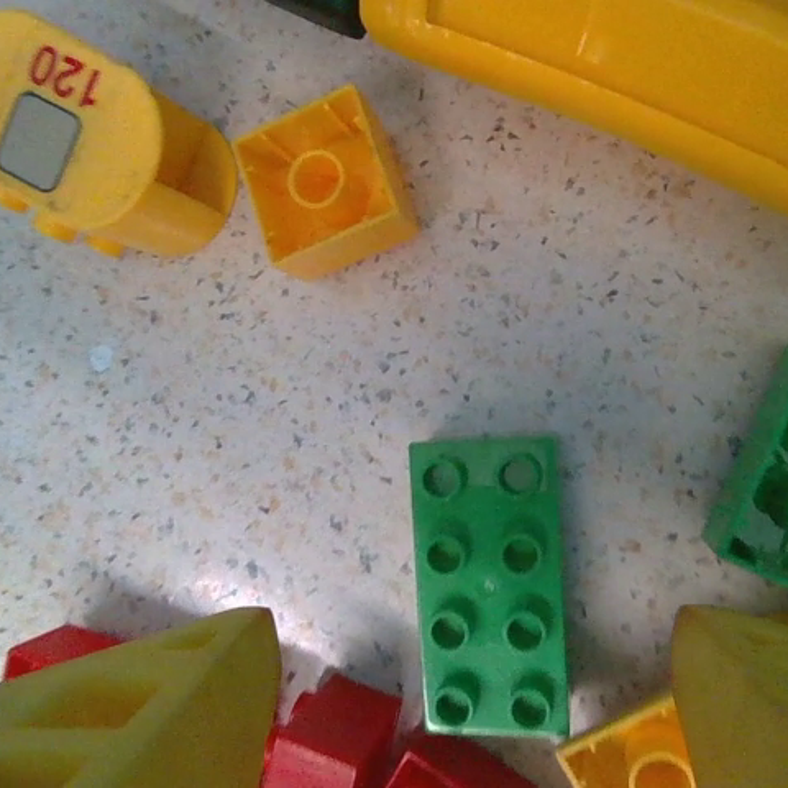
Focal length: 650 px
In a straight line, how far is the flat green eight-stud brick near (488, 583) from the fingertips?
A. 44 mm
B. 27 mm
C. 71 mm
A
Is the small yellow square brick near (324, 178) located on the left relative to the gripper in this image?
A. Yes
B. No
A
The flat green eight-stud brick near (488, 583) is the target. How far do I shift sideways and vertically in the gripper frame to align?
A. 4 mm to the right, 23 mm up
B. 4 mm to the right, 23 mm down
B
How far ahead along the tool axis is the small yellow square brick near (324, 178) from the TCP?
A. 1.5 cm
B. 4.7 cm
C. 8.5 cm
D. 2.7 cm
C
